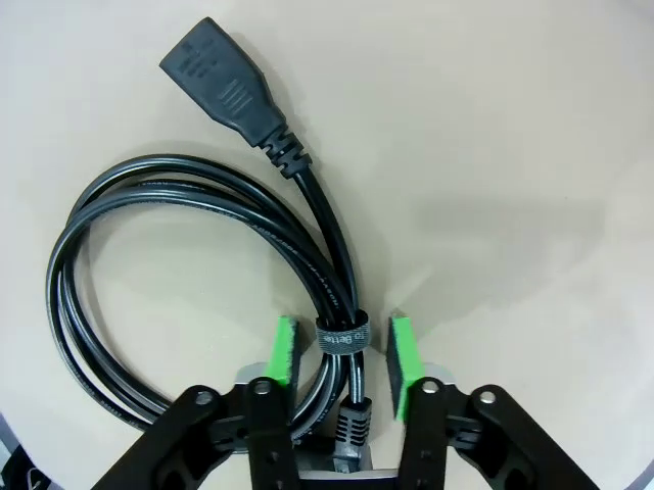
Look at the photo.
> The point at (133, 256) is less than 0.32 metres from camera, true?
yes
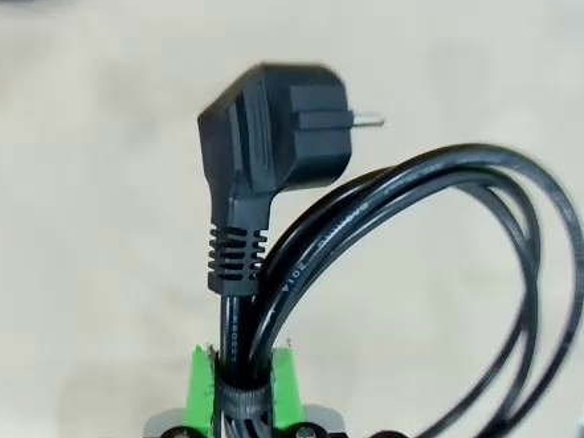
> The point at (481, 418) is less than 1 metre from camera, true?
yes
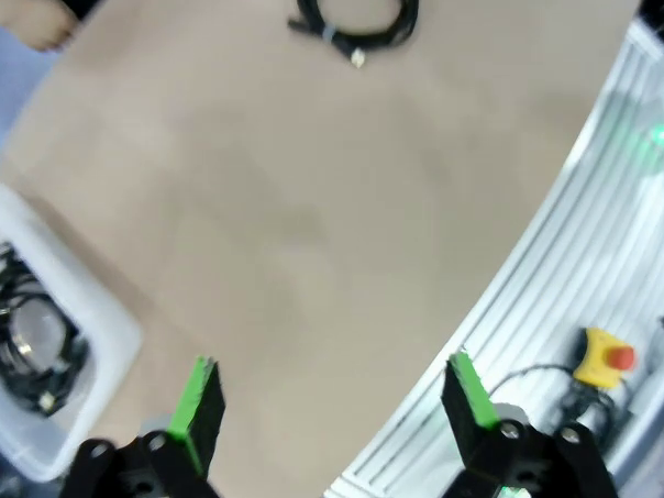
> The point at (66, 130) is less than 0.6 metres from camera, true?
yes
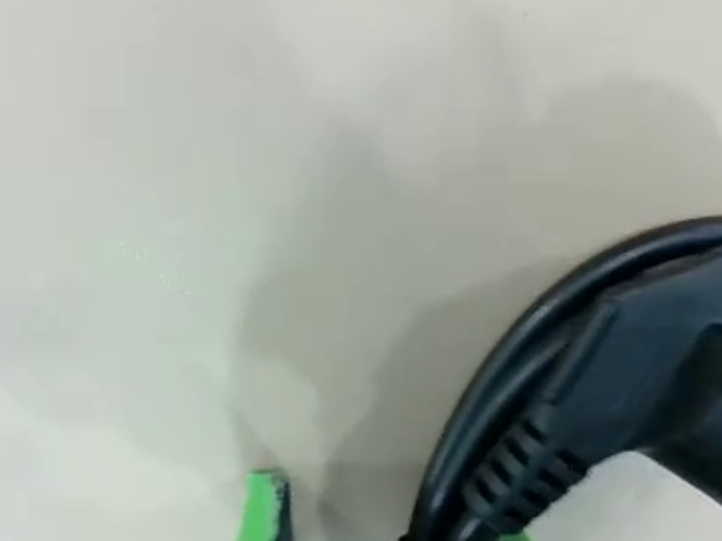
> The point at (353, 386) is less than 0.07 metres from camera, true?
no
